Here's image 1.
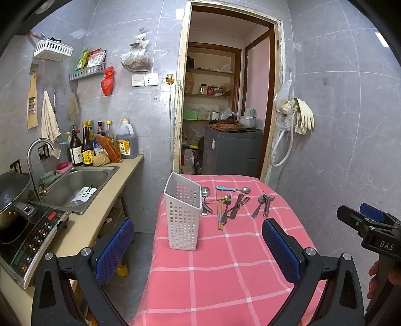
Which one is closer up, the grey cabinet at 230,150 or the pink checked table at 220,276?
The pink checked table
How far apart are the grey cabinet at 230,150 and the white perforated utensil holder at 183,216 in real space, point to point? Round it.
1.21 meters
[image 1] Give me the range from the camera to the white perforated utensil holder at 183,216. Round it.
0.31 meters
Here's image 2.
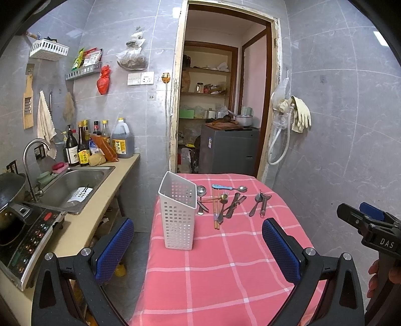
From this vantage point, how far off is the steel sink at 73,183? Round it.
0.69 meters
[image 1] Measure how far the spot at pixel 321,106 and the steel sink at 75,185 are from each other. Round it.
1.55 meters
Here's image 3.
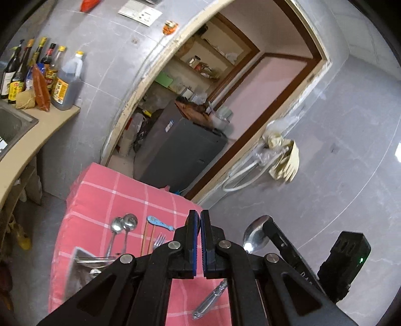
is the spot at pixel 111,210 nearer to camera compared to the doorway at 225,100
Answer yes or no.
Yes
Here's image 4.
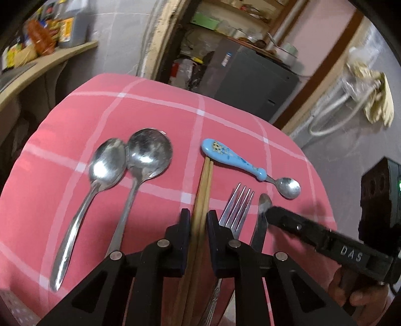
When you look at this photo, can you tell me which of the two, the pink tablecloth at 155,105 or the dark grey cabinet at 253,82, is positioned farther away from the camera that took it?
The dark grey cabinet
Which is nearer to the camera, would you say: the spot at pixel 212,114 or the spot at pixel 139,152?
The spot at pixel 139,152
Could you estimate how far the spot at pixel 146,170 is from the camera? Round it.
0.13 meters
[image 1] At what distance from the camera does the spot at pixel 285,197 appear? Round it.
1.06 meters
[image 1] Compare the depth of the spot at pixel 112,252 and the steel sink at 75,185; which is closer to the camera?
The spot at pixel 112,252
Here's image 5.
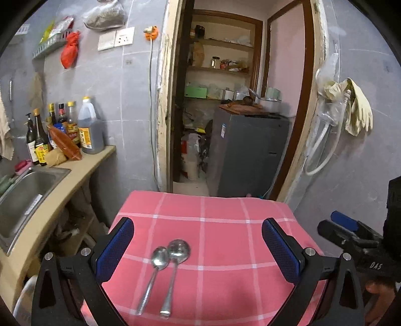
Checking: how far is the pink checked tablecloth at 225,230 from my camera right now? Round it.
0.30 meters
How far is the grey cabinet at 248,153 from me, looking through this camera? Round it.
1.06 meters
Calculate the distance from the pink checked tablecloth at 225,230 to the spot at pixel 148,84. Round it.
0.56 meters
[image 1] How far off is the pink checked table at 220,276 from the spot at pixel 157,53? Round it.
1.11 meters
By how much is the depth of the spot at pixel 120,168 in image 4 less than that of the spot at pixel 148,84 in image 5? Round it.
0.39 meters
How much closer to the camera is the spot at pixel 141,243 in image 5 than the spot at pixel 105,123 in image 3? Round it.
0.33 meters
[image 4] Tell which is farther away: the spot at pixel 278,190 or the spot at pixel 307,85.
The spot at pixel 307,85
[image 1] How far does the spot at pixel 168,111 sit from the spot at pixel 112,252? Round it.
0.95 meters
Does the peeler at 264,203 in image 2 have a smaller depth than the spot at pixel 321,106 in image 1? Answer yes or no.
Yes
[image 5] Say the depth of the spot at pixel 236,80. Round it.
1.61 meters
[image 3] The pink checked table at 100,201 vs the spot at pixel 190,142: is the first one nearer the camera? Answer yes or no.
Yes
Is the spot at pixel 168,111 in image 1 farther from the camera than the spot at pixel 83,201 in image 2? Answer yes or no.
Yes
